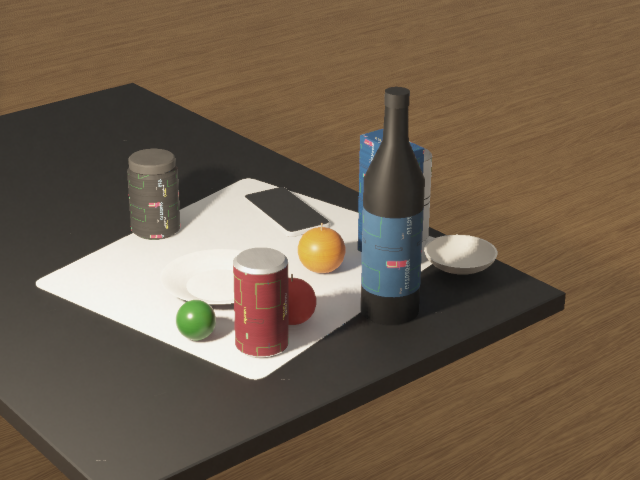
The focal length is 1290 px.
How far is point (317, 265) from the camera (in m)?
1.742
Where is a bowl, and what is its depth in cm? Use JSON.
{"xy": [460, 254], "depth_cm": 181.4}
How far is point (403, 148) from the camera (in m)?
1.563
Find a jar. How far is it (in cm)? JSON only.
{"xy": [153, 194], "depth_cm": 181.9}
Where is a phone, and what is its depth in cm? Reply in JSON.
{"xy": [285, 211], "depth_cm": 192.8}
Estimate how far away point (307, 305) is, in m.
1.617
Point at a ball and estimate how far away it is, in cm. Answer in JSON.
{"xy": [195, 319], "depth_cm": 157.9}
